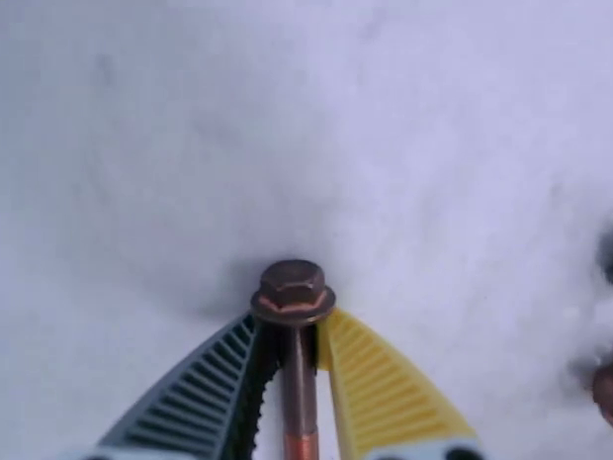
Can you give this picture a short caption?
Flanged bolt between gripper fingers

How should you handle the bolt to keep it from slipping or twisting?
Keep a firm, even grip on the shank just below the flanged head.

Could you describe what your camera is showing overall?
A brownish metal bolt with a flanged hex head sits between two ribbed gripper fingers, one dark and one yellow. Behind it is a pale, mostly plain surface. A couple of dark or brownish items are cut off at the right edge.

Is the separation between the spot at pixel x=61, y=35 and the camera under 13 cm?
Yes

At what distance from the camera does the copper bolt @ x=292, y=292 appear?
Roughly 10.8 cm from the viewpoint.

